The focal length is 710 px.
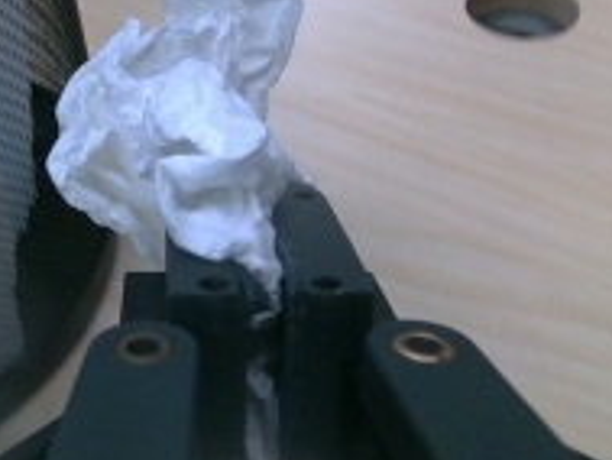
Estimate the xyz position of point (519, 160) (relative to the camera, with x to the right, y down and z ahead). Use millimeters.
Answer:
(83, -28, 298)

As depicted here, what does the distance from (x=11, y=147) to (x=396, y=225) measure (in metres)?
0.15

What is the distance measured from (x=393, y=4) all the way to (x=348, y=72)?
0.06m

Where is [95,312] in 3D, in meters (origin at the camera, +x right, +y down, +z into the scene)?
(-0.076, 0.030, 0.249)

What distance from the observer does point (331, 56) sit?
34.1cm

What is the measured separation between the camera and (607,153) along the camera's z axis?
0.30m

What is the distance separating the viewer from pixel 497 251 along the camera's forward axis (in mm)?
270

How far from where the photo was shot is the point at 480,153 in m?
0.30

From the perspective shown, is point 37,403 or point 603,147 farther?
point 603,147

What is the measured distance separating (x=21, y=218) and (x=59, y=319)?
48 mm

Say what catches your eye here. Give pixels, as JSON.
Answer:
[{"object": "crumpled white tissue", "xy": [189, 127]}]

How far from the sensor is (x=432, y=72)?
0.33 meters

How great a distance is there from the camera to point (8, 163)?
0.18 meters

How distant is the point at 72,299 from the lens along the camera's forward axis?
0.756 feet

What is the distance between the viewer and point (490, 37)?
13.66 inches

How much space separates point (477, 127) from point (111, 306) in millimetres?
168
